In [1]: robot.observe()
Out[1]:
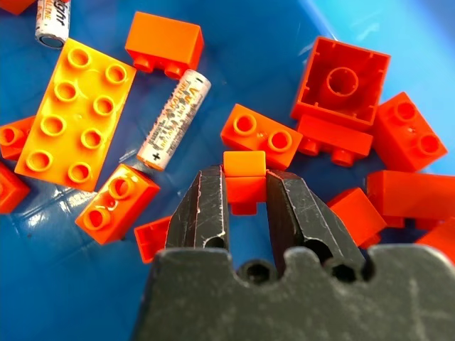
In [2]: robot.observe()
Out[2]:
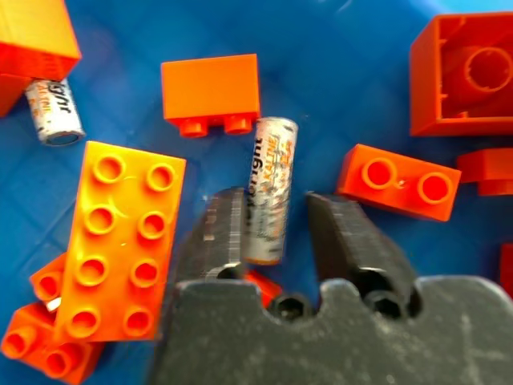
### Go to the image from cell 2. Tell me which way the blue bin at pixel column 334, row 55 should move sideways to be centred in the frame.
Left.

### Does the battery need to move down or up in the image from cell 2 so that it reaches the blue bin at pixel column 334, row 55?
Up.

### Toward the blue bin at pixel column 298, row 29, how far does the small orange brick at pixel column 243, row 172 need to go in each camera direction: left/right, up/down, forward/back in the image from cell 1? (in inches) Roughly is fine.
1 in right, 3 in up, 1 in forward.

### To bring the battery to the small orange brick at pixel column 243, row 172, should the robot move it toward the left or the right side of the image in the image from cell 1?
Right.

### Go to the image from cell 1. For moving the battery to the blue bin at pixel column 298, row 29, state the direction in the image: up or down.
Up.

